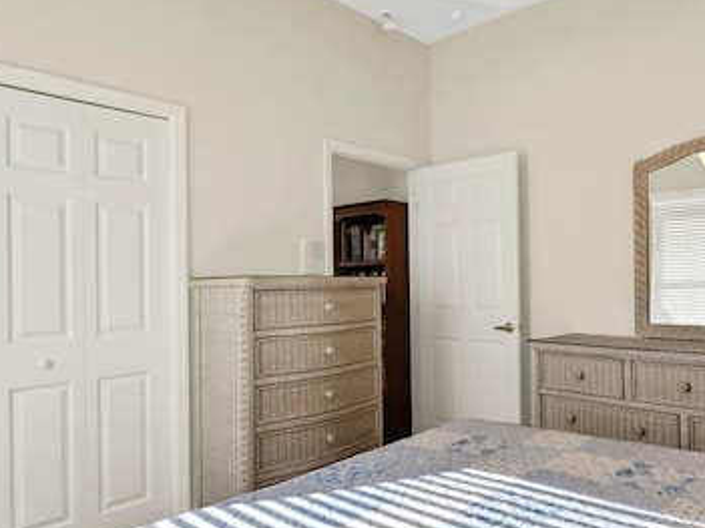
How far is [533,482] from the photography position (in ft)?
4.44

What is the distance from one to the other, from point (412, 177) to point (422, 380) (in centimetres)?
140

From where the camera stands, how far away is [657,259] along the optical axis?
2.77 meters

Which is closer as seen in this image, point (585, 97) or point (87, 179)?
point (87, 179)

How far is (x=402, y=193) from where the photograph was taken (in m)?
4.74

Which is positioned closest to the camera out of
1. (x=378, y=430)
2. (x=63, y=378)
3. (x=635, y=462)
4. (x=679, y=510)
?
(x=679, y=510)

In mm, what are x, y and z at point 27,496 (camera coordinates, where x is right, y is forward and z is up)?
(-1238, 2393, -910)

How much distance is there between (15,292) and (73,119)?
736mm

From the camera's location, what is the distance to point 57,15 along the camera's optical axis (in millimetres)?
2523

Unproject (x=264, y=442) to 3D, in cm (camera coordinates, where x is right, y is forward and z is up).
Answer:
(-36, 252, -78)

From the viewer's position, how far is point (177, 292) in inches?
109

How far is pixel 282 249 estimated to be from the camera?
318 centimetres

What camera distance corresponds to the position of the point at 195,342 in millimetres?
2801

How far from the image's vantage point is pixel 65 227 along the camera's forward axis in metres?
2.51

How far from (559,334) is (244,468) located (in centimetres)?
189

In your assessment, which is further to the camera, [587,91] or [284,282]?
[587,91]

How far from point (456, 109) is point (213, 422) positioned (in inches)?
99.1

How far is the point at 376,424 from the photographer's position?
2.96 meters

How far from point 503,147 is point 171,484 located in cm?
264

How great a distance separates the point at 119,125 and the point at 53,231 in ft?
1.78

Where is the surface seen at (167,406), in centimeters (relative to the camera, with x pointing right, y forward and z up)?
(-83, 275, -66)

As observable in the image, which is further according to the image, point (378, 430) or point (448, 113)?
point (448, 113)

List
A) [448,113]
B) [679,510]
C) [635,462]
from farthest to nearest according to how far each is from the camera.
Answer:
[448,113]
[635,462]
[679,510]
